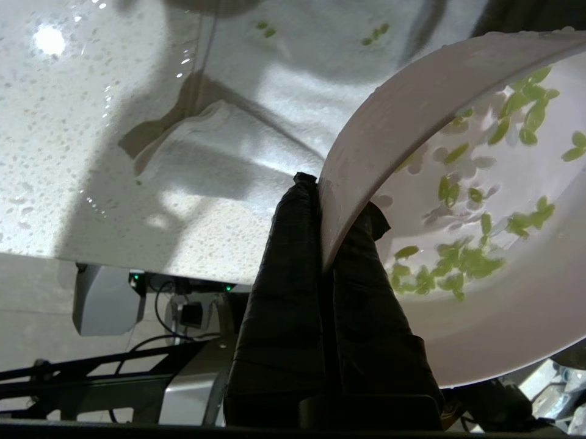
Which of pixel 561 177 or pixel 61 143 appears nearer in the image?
pixel 561 177

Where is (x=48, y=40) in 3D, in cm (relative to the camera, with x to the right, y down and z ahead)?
(-15.4, -11.3, 24.6)

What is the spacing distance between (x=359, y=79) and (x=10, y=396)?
0.41 meters

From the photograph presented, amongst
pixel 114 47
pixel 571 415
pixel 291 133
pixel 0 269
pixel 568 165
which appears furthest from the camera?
pixel 0 269

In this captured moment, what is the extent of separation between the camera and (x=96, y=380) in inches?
15.18

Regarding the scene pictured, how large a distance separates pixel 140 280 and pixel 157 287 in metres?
0.05

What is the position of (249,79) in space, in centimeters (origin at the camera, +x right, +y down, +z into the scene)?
(-3.3, -10.7, 30.6)

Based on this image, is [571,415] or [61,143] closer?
[61,143]

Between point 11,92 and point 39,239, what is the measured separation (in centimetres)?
11.9

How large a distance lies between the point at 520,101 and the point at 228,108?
0.20m

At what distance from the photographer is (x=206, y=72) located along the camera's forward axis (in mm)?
292

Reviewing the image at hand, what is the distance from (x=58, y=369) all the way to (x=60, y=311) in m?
1.15

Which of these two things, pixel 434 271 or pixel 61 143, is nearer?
pixel 434 271

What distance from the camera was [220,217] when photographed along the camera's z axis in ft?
1.22

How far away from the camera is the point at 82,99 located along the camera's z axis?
0.27 m

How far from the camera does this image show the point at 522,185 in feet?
0.51

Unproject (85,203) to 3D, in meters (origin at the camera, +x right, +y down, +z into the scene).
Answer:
(-0.166, -0.012, 0.313)

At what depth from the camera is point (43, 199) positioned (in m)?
0.30

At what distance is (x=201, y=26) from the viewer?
10.81 inches

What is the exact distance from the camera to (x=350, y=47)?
321mm

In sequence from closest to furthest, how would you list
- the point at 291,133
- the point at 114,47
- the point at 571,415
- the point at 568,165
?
the point at 568,165
the point at 114,47
the point at 291,133
the point at 571,415

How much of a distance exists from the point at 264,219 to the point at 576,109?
0.28 meters

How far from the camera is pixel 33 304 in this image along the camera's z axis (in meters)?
1.32
